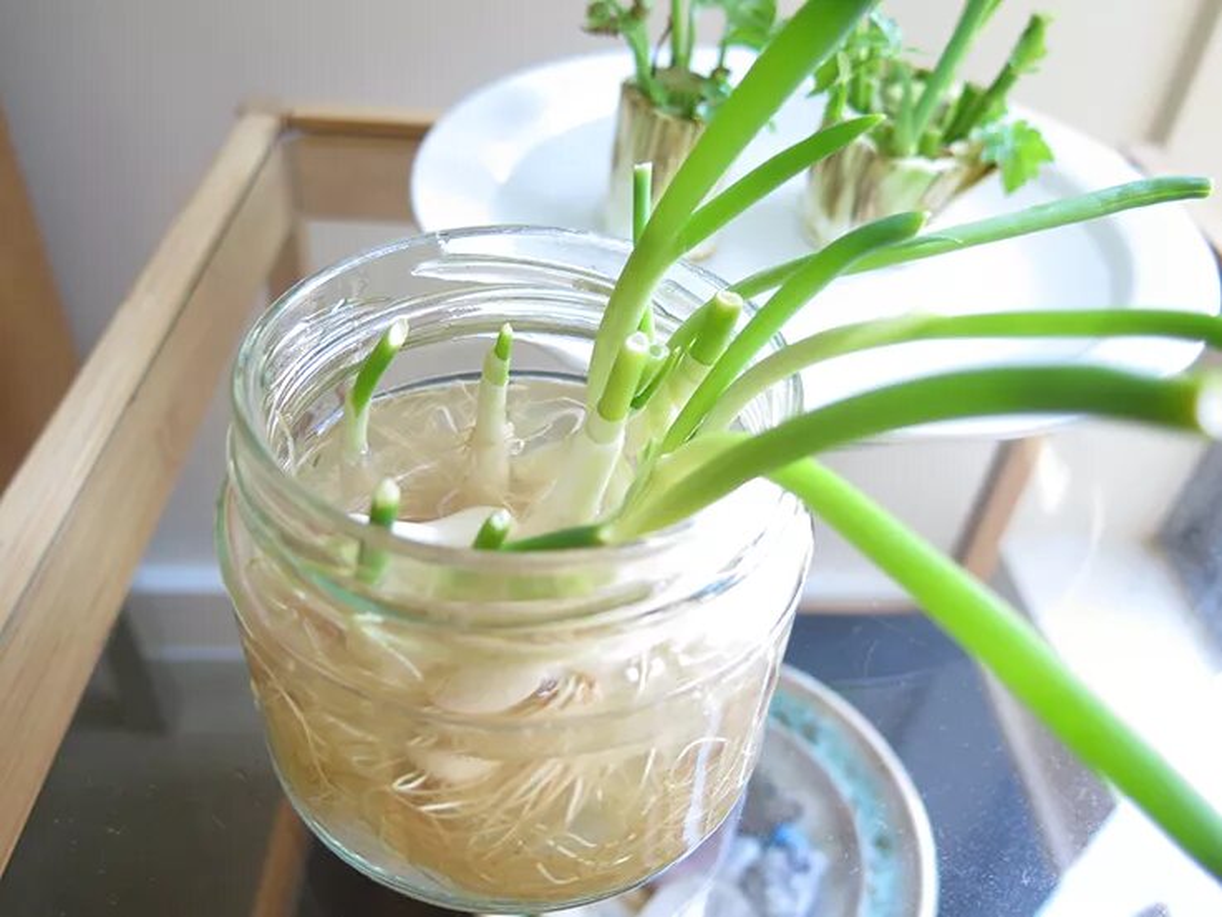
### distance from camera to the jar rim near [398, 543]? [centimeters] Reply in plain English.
23.9 cm.

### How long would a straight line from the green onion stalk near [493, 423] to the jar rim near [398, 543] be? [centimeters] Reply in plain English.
Somewhere around 4.7 cm.

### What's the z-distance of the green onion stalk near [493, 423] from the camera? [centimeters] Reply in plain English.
28.3 cm from the camera.

